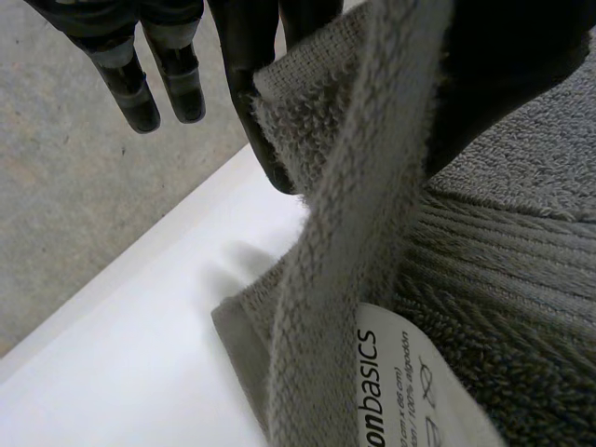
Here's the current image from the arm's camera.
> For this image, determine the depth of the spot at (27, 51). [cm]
I'd say 42.2 centimetres.
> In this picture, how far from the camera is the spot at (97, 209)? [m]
That's 0.481 metres.
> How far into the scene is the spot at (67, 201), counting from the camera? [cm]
46.4 centimetres.
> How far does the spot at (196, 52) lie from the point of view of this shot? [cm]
I'd say 51.4 centimetres.
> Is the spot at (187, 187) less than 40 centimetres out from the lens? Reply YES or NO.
NO.
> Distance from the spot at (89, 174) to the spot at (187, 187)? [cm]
My estimate is 12.6 centimetres.
